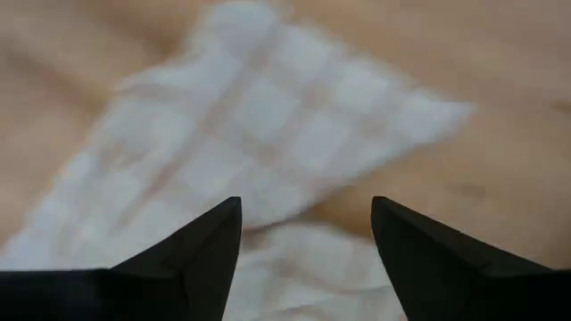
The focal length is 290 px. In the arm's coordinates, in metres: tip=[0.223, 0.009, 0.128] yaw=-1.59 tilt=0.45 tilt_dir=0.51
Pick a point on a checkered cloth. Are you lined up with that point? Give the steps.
Checkered cloth: pixel (272, 114)
Going straight down, the gripper lands at: (336, 189)
Error right in the picture ≈ -0.056 m
Error up in the picture ≈ 0.064 m
Picture right, in the arm's axes = (cos(yaw), sin(yaw)) = (cos(-1.59), sin(-1.59)) = (-0.019, -1.000)
Picture up, in the arm's axes = (-sin(yaw), cos(yaw)) = (1.000, -0.019)
Move = error right * picture right + error up * picture up = -0.056 * (-0.019, -1.000) + 0.064 * (1.000, -0.019) = (0.065, 0.055) m
Goal = tip + move = (0.223, 0.009) + (0.065, 0.055) = (0.288, 0.064) m
Distance to move = sqrt(0.065^2 + 0.055^2) = 0.085 m
Lined up (within 0.02 m)? 0.085 >= 0.02, so no
